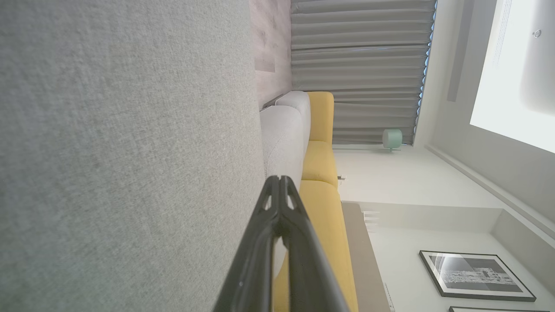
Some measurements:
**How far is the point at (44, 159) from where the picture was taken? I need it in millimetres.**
Approximately 91 millimetres.

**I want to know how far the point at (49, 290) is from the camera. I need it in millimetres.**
That's 95 millimetres.

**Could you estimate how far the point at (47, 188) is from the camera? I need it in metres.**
That's 0.093 metres.

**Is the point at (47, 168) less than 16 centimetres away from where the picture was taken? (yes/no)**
Yes.

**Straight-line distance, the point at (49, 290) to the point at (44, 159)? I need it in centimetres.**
I get 6.4 centimetres.

